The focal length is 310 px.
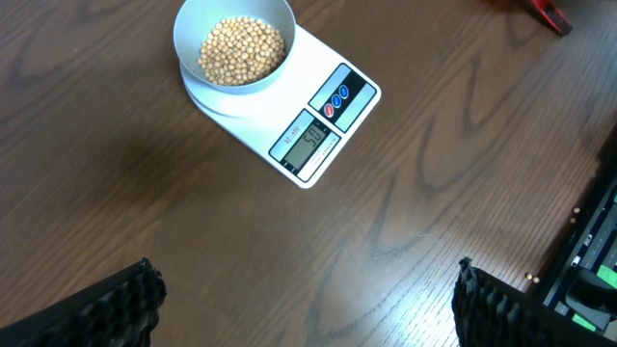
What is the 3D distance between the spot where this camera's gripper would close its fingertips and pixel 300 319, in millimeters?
275

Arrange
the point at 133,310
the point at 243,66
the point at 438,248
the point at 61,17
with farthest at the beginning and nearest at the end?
the point at 61,17 > the point at 438,248 > the point at 243,66 > the point at 133,310

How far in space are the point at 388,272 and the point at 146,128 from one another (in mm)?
330

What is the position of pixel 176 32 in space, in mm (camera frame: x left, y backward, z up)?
(131, -303, 138)

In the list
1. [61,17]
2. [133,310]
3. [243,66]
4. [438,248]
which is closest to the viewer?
[133,310]

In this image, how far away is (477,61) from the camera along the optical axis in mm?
404

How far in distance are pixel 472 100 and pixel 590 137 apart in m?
0.155

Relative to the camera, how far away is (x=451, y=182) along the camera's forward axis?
1.225 feet

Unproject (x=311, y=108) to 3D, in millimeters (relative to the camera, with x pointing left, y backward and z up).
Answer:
(-1, -361, 75)

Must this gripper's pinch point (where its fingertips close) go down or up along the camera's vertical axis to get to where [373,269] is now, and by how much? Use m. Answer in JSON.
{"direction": "down", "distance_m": 0.074}

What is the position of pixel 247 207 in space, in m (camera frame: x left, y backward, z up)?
(0.073, -0.360, -0.039)

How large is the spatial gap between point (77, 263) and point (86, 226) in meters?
0.040

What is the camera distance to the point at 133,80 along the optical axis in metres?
0.383

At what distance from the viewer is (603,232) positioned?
1.170 ft

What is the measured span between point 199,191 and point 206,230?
4.6cm

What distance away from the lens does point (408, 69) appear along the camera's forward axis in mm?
398

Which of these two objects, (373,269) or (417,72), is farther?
(417,72)

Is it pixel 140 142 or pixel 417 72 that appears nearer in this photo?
pixel 140 142

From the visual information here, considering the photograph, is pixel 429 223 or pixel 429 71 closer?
pixel 429 223

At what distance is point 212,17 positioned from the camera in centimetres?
33.9

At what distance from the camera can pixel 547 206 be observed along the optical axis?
37.2 cm

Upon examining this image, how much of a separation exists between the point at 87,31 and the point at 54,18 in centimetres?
4.6

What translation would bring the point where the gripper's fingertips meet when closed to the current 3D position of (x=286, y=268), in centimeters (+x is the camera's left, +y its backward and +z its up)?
(2.6, -25.4, -7.2)

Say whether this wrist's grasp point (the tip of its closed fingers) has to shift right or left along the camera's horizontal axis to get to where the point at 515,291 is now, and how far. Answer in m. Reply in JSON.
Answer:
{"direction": "right", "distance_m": 0.052}

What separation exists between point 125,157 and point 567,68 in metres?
0.568

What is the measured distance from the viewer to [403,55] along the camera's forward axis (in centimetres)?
40.1

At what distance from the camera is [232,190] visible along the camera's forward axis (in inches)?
14.29
